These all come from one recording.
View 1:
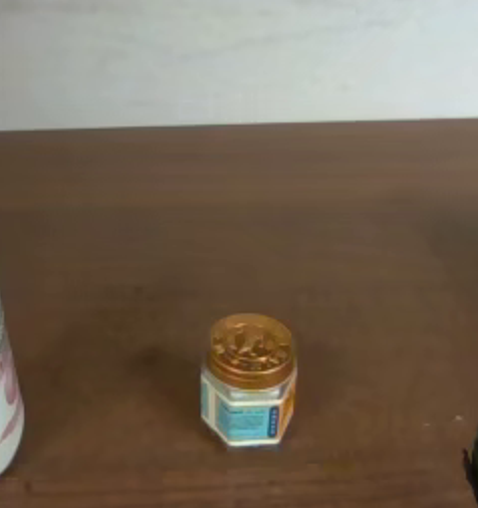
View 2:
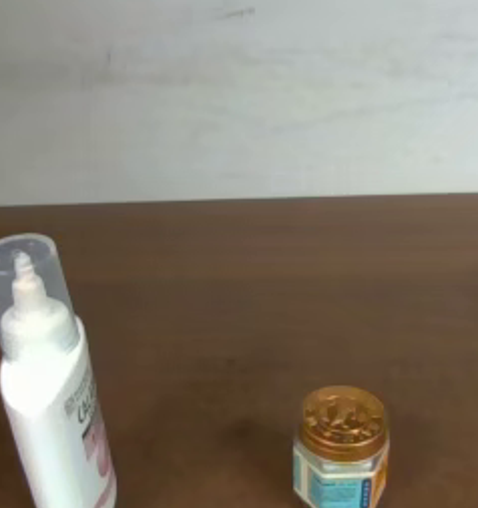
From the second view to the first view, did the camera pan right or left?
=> Right
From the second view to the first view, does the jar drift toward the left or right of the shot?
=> Left
